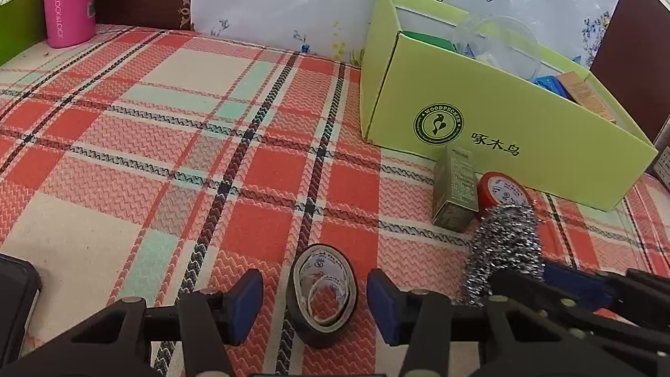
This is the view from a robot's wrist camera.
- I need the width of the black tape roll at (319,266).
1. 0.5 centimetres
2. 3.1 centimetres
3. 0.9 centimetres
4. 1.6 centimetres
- 2. 3.1 centimetres
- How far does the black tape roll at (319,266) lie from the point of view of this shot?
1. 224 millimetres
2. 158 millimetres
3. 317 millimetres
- 2. 158 millimetres
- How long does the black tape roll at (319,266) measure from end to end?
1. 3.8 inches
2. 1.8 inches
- 2. 1.8 inches
